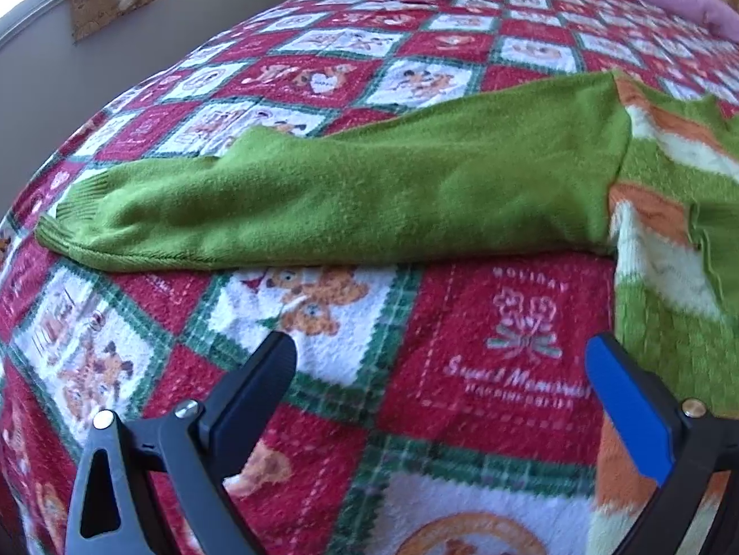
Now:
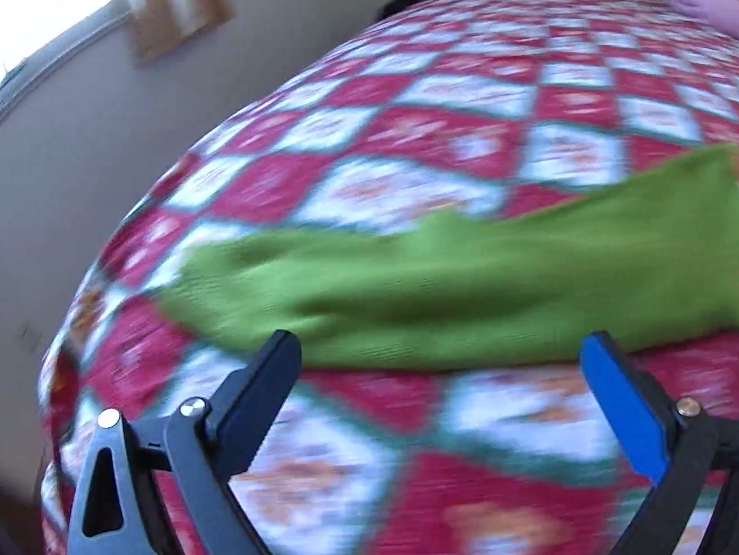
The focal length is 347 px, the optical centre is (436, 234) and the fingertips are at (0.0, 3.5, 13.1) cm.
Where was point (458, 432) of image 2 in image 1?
[213, 331]
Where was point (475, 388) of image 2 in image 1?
[243, 288]
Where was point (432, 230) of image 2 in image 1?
[238, 146]
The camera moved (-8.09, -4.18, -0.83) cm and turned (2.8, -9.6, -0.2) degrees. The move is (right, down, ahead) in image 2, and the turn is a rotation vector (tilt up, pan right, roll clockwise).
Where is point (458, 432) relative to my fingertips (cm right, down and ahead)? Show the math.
Match in image 1: (213, 331)
Lens distortion: too large to triangulate
Depth ≈ 13.7 cm
Right of the camera ≈ 1.0 cm
Down from the camera ≈ 8.8 cm
From the fingertips = (right, down, depth) - fingertips = (1.0, 8.8, 13.7) - (0.0, 3.5, 13.1) = (1.0, 5.3, 0.6) cm
Would the fingertips close on that exact spot? no
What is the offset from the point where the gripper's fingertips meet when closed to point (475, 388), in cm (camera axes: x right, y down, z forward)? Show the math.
Match in image 1: (243, 288)
Lens distortion: too large to triangulate
Depth ≈ 15.1 cm
Right of the camera ≈ 1.8 cm
Down from the camera ≈ 7.2 cm
From the fingertips = (right, down, depth) - fingertips = (1.8, 7.2, 15.1) - (0.0, 3.5, 13.1) = (1.8, 3.7, 2.0) cm
Would the fingertips close on that exact spot? no
